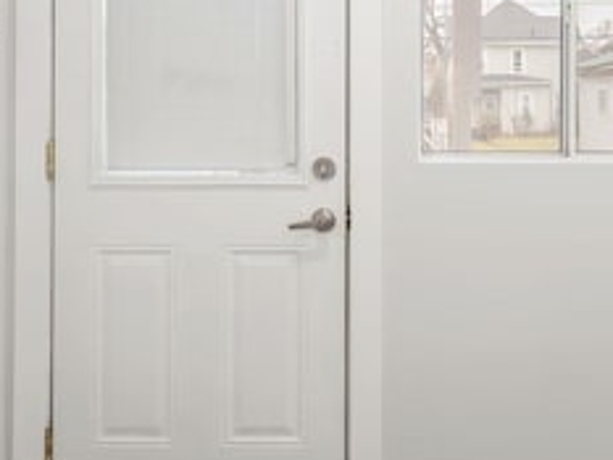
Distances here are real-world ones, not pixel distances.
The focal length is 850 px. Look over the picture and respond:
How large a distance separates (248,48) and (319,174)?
0.41m

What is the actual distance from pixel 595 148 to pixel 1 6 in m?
1.71

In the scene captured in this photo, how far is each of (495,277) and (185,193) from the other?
2.93 feet

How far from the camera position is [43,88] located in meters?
2.42

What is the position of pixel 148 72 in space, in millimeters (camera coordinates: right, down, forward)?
(-441, -453, 2445)

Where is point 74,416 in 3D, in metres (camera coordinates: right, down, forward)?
(-0.62, 0.50, 2.53)

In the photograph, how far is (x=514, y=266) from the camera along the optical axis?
7.71 feet

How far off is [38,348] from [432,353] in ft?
3.55

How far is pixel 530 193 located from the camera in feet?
7.62

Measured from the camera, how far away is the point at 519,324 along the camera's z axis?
2.36m

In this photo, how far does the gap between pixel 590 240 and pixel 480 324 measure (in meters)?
0.38

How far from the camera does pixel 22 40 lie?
240 cm

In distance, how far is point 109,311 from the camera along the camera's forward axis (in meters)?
2.50

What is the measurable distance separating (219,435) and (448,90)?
1.16m

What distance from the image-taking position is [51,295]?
2.50 meters

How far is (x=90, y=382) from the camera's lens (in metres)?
2.51

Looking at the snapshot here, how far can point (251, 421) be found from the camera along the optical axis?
8.15ft

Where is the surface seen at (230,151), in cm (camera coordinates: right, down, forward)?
(-21, -23, 245)
